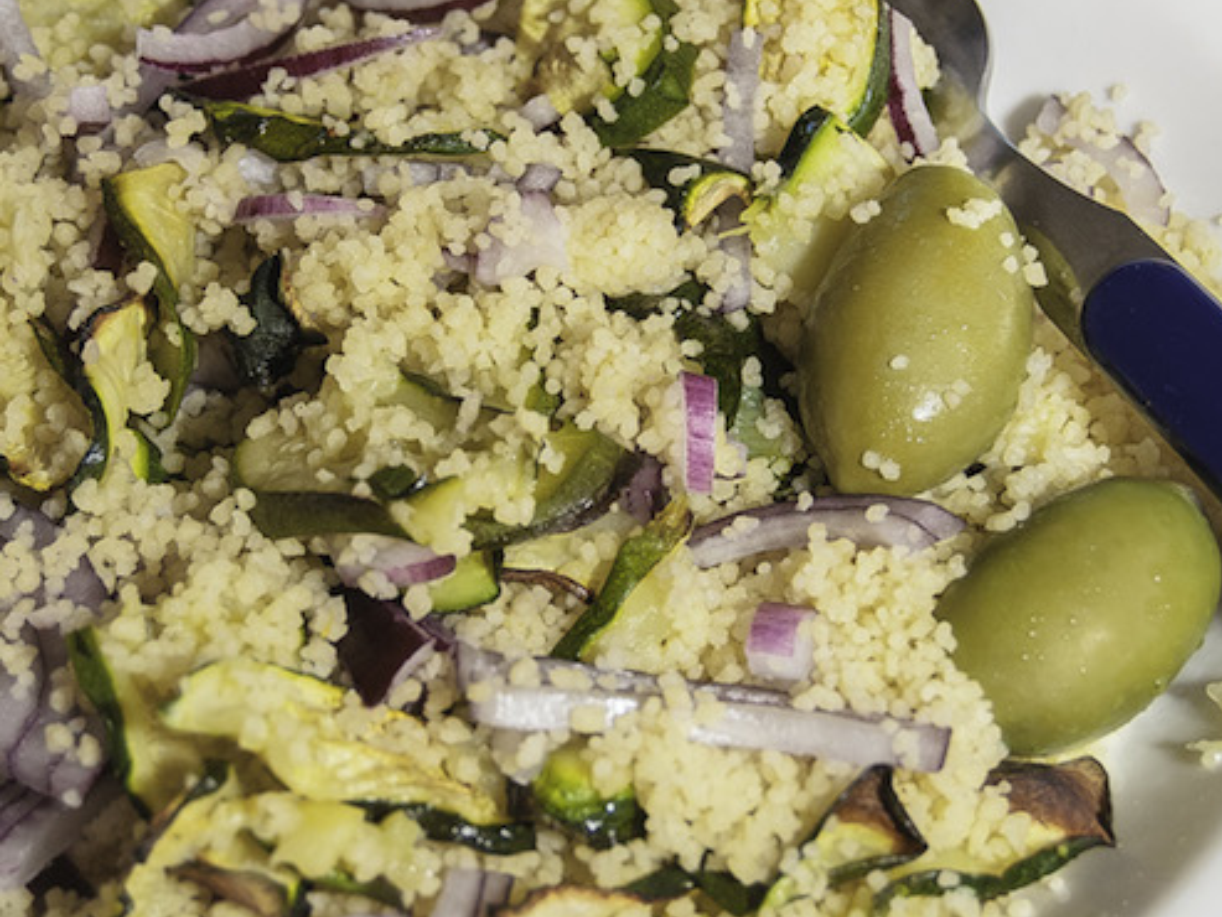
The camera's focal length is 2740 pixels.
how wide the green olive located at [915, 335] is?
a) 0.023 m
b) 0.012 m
a
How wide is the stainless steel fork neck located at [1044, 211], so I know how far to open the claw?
0.008 m
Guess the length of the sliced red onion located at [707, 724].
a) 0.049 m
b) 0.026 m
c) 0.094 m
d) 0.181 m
a
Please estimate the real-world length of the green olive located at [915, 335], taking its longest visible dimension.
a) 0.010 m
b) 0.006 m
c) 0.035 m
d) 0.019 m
c
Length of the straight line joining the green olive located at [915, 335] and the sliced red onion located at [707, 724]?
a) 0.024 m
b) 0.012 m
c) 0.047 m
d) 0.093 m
c
